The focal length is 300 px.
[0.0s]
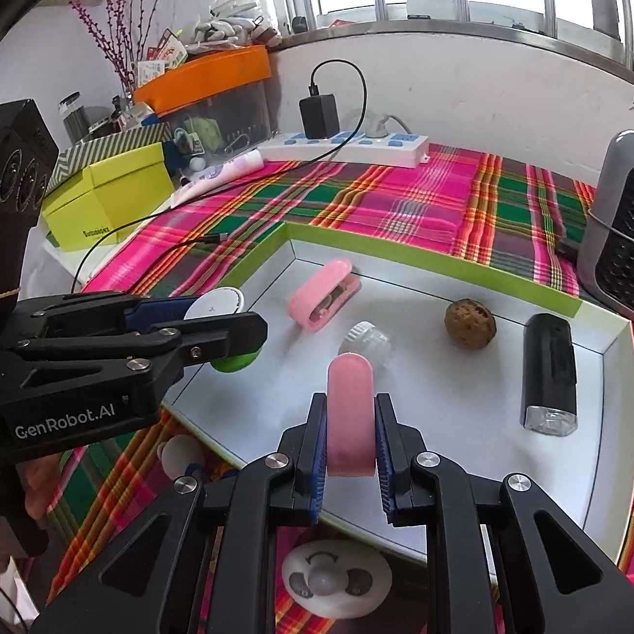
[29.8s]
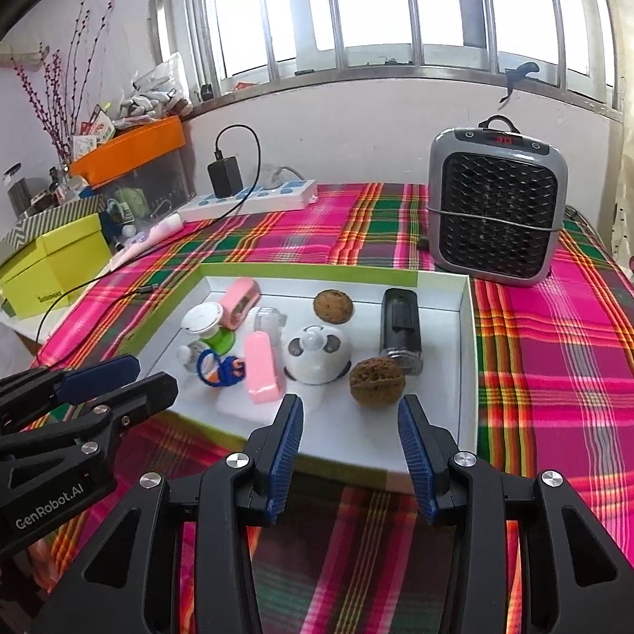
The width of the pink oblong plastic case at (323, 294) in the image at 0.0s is 2.6 centimeters.
